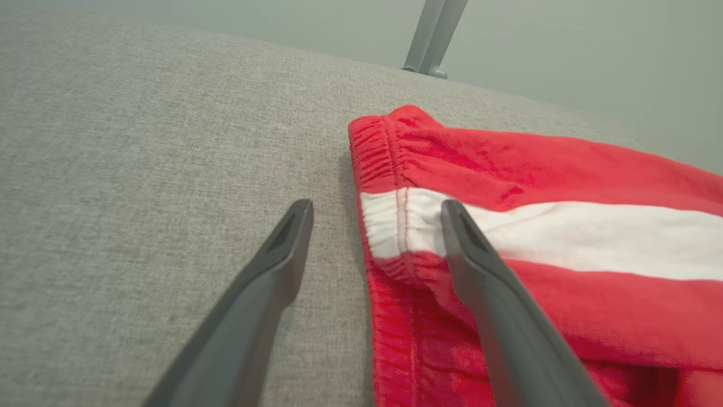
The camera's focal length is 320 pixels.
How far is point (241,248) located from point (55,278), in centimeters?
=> Straight line: 5.2 centimeters.
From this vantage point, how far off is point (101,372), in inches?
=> Around 3.1 inches.
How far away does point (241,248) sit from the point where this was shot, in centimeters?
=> Maybe 11.1 centimeters.
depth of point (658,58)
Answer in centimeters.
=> It's roughly 54.9 centimeters from the lens.
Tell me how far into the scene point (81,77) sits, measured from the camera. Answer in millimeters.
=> 152 millimeters from the camera.
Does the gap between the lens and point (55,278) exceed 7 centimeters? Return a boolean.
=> true
